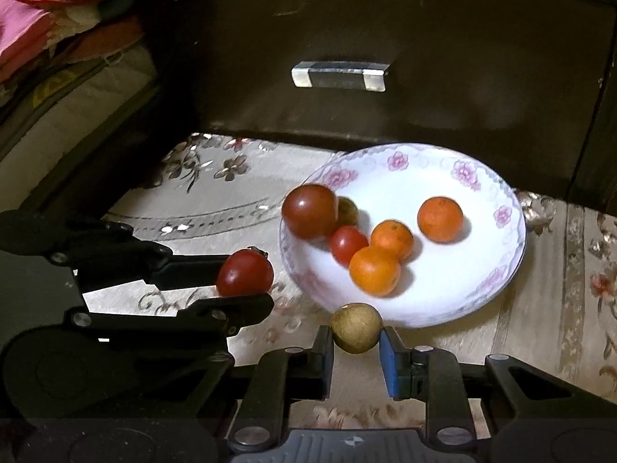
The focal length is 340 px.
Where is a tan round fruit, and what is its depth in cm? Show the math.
Pixel: (354, 323)
Edges: (352, 303), (363, 352)
Size in the image = √((363 − 352)² + (352 − 303)²) = 50 px
Actual size ≈ 2.1 cm
Depth = focal length × actual size / size in the image = 340 × 2.1 / 50 = 14.3 cm
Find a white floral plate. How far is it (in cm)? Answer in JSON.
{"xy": [445, 283], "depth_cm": 23.4}
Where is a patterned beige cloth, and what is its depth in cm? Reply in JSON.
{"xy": [577, 312], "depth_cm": 20.9}
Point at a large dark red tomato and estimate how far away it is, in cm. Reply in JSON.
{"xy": [246, 272], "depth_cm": 17.5}
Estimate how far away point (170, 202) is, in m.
0.338
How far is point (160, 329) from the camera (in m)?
0.099
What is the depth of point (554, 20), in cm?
17.6
